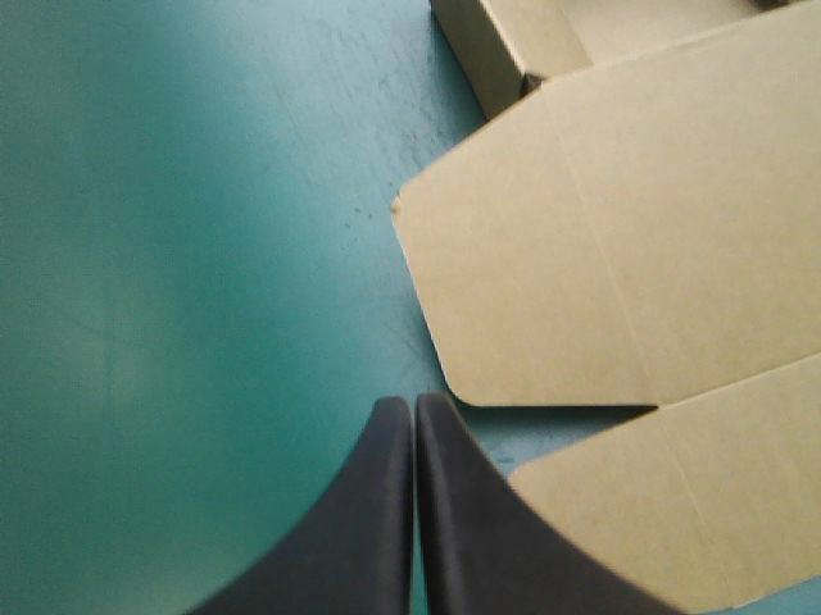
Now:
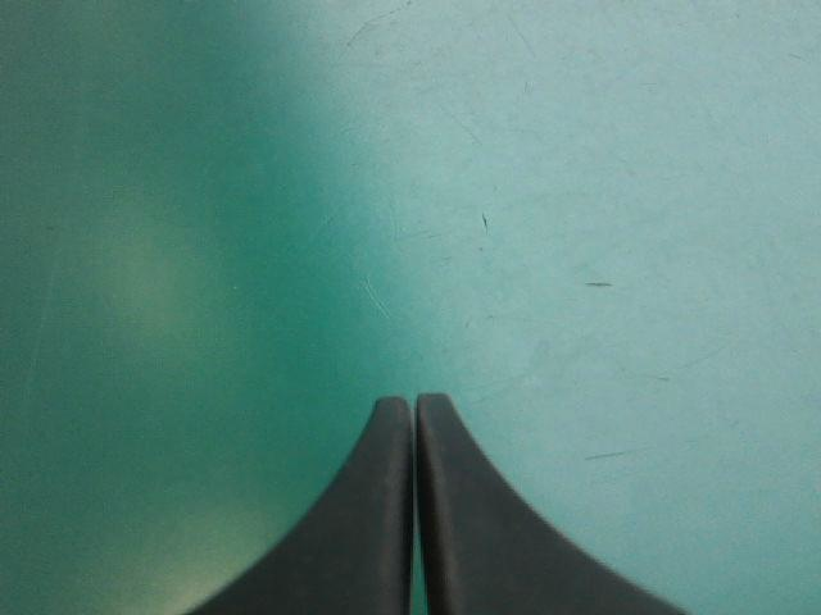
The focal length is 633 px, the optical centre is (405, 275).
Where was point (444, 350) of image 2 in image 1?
hidden
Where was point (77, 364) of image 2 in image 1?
[128, 554]
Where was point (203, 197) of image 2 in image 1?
[210, 411]
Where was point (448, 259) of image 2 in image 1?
hidden
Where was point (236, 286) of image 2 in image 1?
[241, 481]
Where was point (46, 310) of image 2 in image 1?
[100, 513]
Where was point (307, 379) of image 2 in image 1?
hidden
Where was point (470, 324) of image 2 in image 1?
hidden
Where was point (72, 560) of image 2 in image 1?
out of view
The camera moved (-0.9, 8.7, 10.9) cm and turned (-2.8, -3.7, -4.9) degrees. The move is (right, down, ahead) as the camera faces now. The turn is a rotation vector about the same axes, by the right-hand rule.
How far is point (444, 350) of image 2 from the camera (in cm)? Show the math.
Match in image 1: hidden, so can't triangulate
Depth by eye ≈ 24.2 cm
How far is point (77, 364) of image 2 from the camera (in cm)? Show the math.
Match in image 1: (128, 554)
Lens distortion: small
Without the rotation = (128, 554) rotated by (2.8, 3.7, 4.9) degrees = (160, 489)
Shift in y = 489 - 364 = 125 px
Pixels from centre = 489 - 275 = 214 px
Depth = (focal length * move down - pixels from centre * move ahead) / shift = (633 * 8.7 - 214 * 10.9) / 125 = (5507.1 - 2332.6) / 125 = 3174.5 / 125 = 25.4 cm
